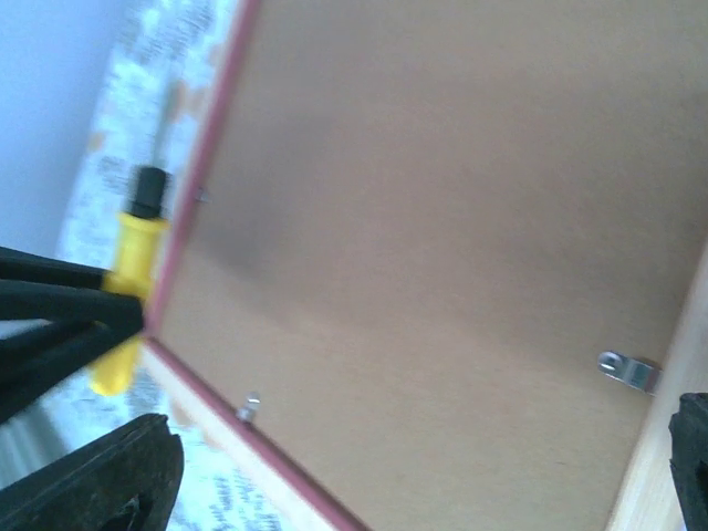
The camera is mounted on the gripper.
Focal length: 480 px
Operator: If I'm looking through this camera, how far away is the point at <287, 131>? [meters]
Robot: About 0.286 m.
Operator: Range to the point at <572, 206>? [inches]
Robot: Somewhere near 6.2 in.
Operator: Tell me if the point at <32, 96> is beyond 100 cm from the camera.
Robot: no
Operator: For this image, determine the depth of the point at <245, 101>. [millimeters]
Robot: The depth is 327 mm.
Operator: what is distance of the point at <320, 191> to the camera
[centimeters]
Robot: Its depth is about 25.2 cm.
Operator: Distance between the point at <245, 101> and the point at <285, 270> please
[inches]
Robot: ~5.4 in
